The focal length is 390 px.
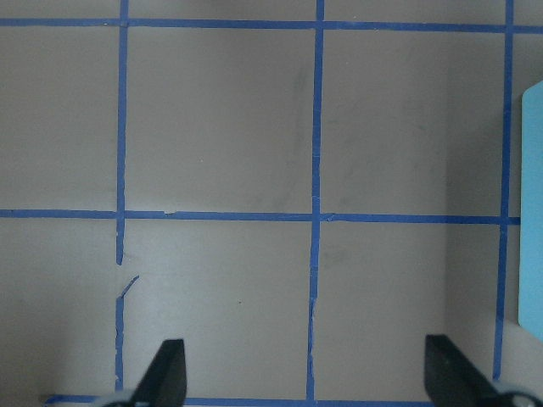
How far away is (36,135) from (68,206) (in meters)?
0.098

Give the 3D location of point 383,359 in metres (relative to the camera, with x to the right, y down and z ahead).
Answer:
(0.137, 0.203, 0.500)

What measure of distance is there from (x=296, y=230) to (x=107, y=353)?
0.289m

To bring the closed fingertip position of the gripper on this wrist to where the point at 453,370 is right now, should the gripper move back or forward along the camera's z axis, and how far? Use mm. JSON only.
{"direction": "back", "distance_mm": 38}

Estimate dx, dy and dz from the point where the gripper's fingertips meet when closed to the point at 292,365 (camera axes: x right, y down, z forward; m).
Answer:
(0.009, 0.151, 0.341)

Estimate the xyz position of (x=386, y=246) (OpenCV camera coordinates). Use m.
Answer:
(0.138, 0.058, 0.495)

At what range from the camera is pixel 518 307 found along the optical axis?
49.3 cm

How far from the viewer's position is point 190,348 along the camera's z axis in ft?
1.641

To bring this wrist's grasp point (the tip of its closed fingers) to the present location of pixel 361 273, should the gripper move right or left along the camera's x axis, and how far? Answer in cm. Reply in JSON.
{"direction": "right", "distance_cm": 9.7}

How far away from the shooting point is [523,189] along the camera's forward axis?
48.5 centimetres

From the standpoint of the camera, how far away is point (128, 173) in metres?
0.492

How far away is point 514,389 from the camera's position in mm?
502

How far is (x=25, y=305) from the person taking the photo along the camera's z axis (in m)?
0.499

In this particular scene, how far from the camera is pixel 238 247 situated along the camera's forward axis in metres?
0.495

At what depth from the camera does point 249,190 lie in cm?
49.2

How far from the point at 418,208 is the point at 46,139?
476mm

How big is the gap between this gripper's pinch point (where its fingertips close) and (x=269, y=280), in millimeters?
340

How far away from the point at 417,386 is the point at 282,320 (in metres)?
0.192

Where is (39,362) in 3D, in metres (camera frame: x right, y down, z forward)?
(-0.305, 0.208, 0.501)

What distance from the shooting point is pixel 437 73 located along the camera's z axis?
48.7cm

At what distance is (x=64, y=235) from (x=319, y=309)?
0.336m

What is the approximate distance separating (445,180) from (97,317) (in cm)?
47.4
